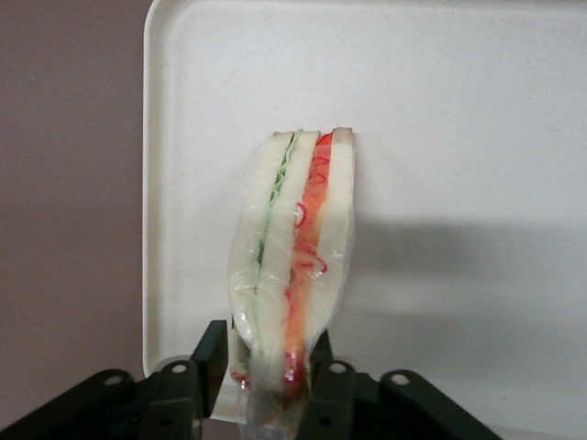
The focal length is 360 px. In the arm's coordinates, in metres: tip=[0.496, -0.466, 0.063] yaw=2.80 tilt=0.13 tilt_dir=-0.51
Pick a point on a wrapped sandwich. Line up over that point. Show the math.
Wrapped sandwich: at (293, 267)
Spot straight below the gripper: (269, 338)
Offset right in the image ~ 0.014 m
Offset up in the image ~ 0.037 m
Image right, in the arm's axes = (cos(yaw), sin(yaw)) = (cos(2.80), sin(2.80)) = (-0.942, 0.335)
Image up, in the arm's axes = (-sin(yaw), cos(yaw)) = (-0.335, -0.942)
Move = offset right * image right + offset up * image up = 0.014 * (-0.942, 0.335) + 0.037 * (-0.335, -0.942) = (-0.026, -0.030) m
New position = tip + move = (0.496, -0.466) + (-0.026, -0.030) = (0.470, -0.496) m
Distance to move = sqrt((-0.026)**2 + (-0.030)**2) = 0.040 m
Lined up before moving (within 0.02 m)? 0.040 >= 0.02, so no
